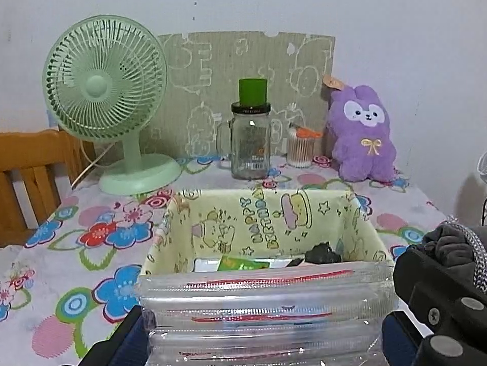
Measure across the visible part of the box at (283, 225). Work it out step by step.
True span ~ 19.6 cm
Opposite edges: (155, 234), (368, 220)
Span in pixels = sqrt((368 - 155)**2 + (234 - 220)**2) = 213 px
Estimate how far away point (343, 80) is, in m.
0.637
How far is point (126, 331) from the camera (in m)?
0.090
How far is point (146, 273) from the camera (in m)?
0.217
